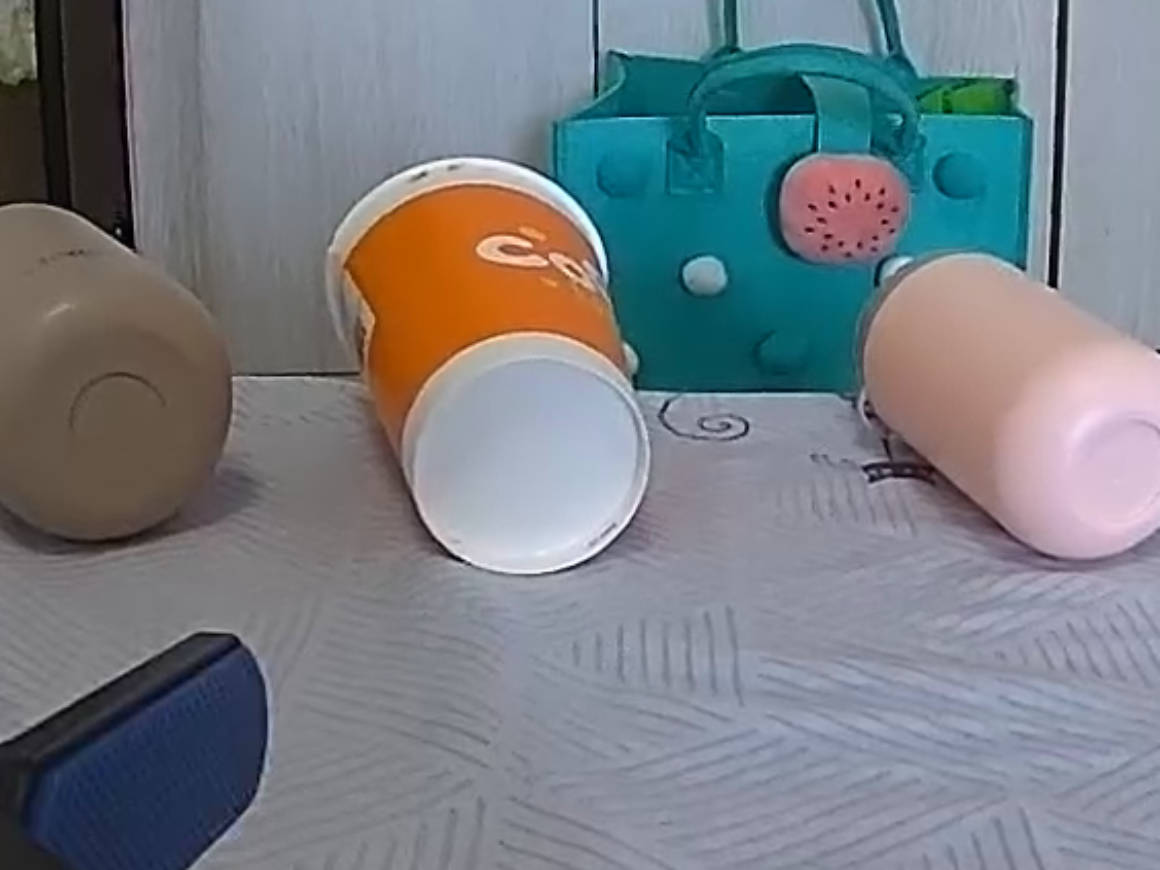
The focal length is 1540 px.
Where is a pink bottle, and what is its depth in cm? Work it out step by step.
Location: (1025, 402)
Opposite edges: (968, 495), (1081, 311)
Span in pixels = √((1081 - 968)² + (495 - 311)²) = 216 px
Real span ≈ 5.7 cm
Distance = focal length · real span / span in pixels = 1540 · 5.7 / 216 = 40.6 cm
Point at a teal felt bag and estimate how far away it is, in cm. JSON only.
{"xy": [751, 188], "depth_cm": 93.2}
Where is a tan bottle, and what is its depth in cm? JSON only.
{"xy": [77, 373], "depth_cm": 35.7}
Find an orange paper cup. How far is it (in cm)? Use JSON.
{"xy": [465, 280], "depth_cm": 39.8}
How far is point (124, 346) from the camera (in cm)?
36.3
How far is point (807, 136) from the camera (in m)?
0.926
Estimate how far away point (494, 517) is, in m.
0.368
